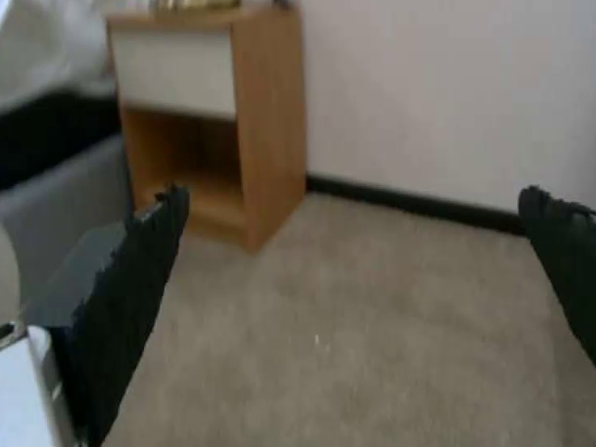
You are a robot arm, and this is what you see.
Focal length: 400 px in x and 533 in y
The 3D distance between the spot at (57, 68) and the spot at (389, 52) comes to 78.3 cm.
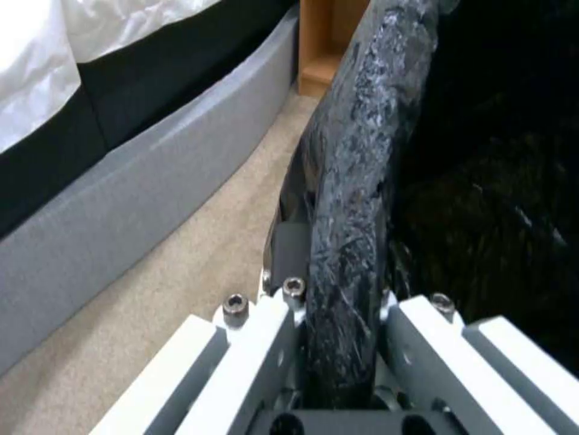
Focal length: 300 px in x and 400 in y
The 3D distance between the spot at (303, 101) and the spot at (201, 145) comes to 46.9 cm.
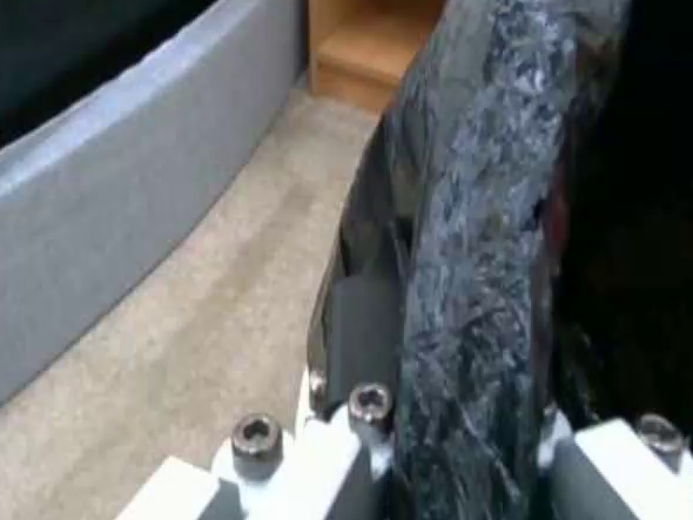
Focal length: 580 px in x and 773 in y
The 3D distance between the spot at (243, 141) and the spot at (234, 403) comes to 34.0 cm.
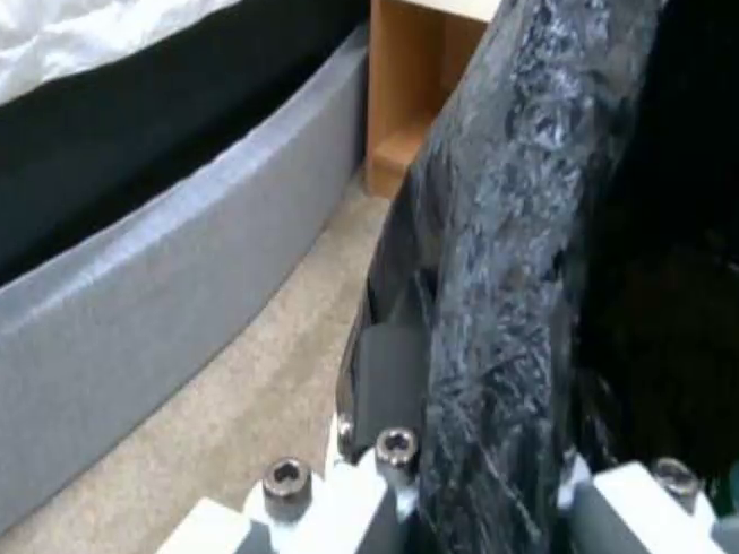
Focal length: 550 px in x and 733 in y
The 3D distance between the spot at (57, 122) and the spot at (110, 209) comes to 9.3 cm.
